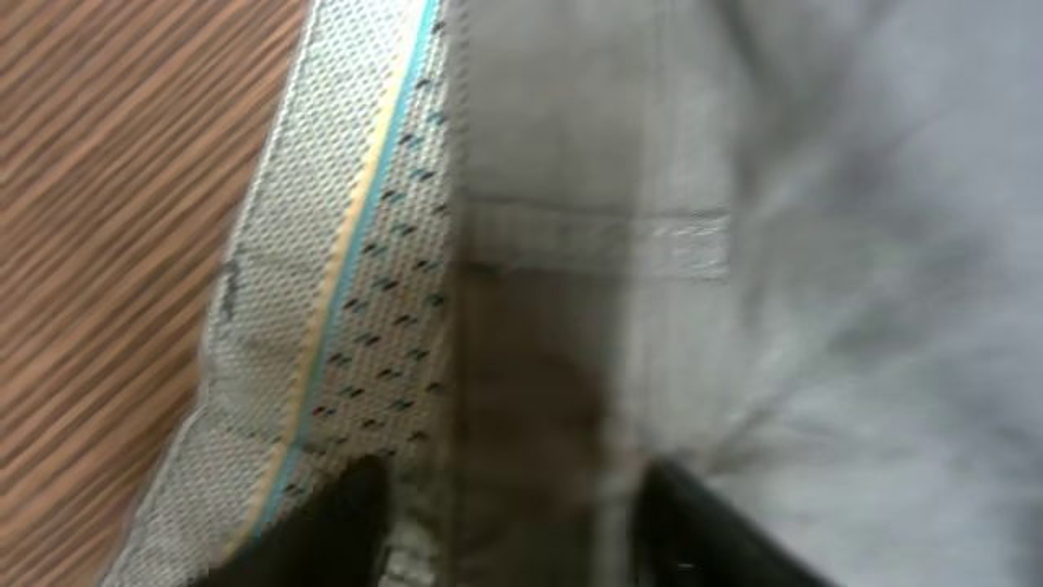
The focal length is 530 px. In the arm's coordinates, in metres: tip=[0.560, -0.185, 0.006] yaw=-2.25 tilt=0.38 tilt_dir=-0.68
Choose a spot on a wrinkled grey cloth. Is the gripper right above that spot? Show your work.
Wrinkled grey cloth: pixel (752, 168)
Going straight down, the gripper lands at: (518, 479)
Error right in the image ≈ 0.042 m
Error up in the image ≈ 0.057 m
Image right, in the arm's axes = (cos(yaw), sin(yaw)) = (cos(-2.25), sin(-2.25)) = (-0.628, -0.778)
Image up, in the arm's axes = (-sin(yaw), cos(yaw)) = (0.778, -0.628)
Move = error right * image right + error up * image up = 0.042 * (-0.628, -0.778) + 0.057 * (0.778, -0.628) = (0.018, -0.068) m
Goal = tip + move = (0.560, -0.185) + (0.018, -0.068) = (0.578, -0.253) m
Length of the move = sqrt(0.018^2 + (-0.068)^2) = 0.070 m
Lined up (within 0.02 m)? 0.070 >= 0.02, so no
